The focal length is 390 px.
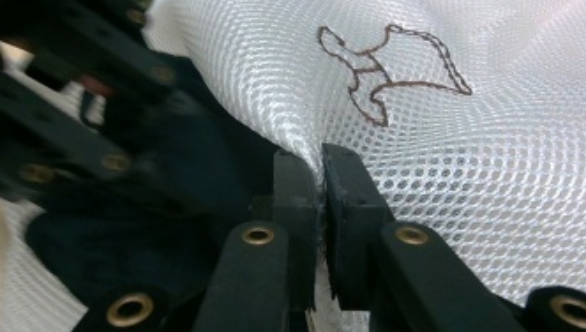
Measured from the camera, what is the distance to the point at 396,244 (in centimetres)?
7.2

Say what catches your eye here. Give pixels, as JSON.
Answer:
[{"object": "white mesh bag", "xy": [470, 143]}]

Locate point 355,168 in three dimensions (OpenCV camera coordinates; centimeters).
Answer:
(1.6, 0.1, 9.7)

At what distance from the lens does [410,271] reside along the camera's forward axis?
65 millimetres

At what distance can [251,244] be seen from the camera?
71 mm

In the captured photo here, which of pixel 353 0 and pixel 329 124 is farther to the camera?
pixel 353 0

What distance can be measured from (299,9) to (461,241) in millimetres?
125

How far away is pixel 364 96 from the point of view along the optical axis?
0.572ft

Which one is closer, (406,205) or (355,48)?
(406,205)

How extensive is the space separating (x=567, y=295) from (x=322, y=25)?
0.15 meters

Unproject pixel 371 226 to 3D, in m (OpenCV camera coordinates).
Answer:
(0.016, 0.012, 0.080)

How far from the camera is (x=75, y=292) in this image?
5.77 inches

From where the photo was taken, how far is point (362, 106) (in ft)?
0.56

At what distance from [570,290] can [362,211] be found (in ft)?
0.12

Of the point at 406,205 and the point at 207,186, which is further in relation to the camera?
the point at 207,186

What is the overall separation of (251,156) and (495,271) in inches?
3.89

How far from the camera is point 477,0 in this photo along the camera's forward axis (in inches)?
9.69

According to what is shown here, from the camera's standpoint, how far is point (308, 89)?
149 mm
